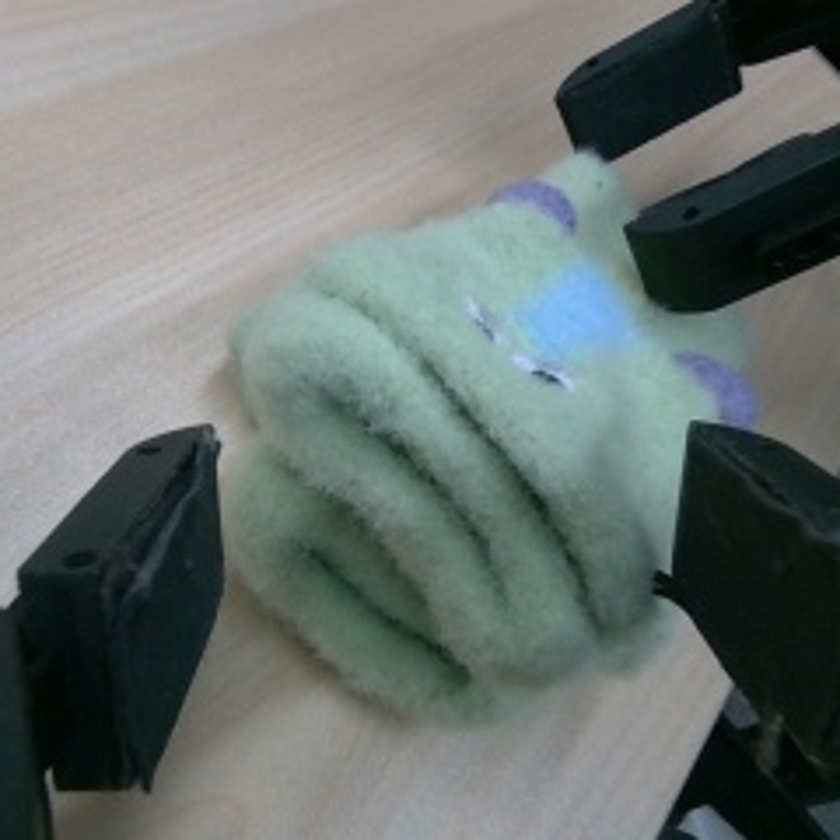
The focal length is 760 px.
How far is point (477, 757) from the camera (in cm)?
13.6
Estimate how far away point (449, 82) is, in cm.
21.6
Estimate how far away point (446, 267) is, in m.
0.119
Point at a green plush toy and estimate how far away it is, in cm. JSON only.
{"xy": [477, 386], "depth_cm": 10.7}
